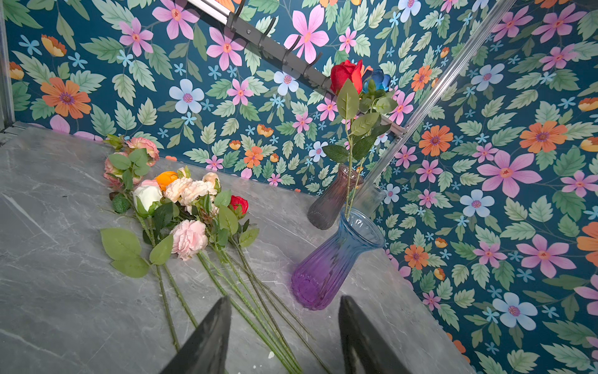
<question>Drawing a vertical line through the pink peony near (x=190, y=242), how many of the vase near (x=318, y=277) and the pink peony lie strictly to its right in the picture: one or none? Format: JSON</question>
<answer>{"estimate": "one"}</answer>
<question>If I push the pink peony from its right side, will it move toward the centre or away from the centre of the photo? Format: JSON</question>
<answer>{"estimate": "away from the centre"}</answer>
<question>In the camera's view, shifting the gripper which way, right or left, would narrow the sideways gap to the vase? Format: JSON</question>
<answer>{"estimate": "right"}</answer>
